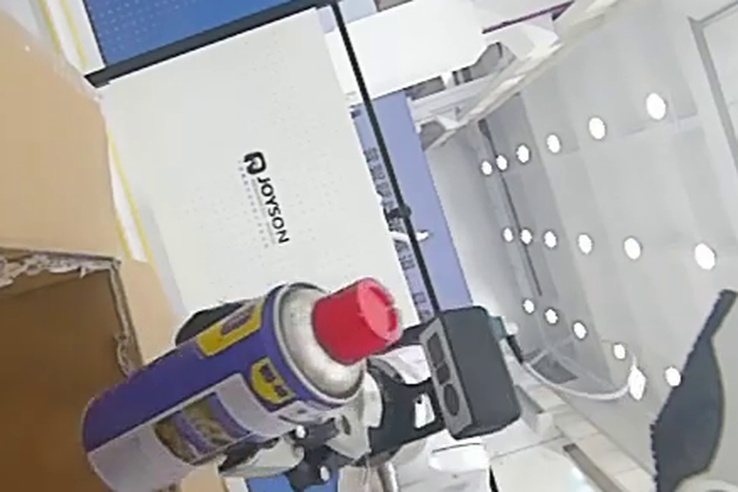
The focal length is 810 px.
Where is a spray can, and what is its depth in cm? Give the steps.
Pixel: (272, 362)
Opposite edges: (213, 323), (270, 438)
Size in pixels = sqrt((270 - 213)**2 + (438 - 323)**2) = 128 px
True size ~ 6.0 cm
Distance from the camera = focal length * true size / size in pixels = 810 * 6.0 / 128 = 38.0 cm
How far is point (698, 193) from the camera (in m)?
6.291
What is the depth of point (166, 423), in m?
0.396
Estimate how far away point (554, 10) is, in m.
6.501
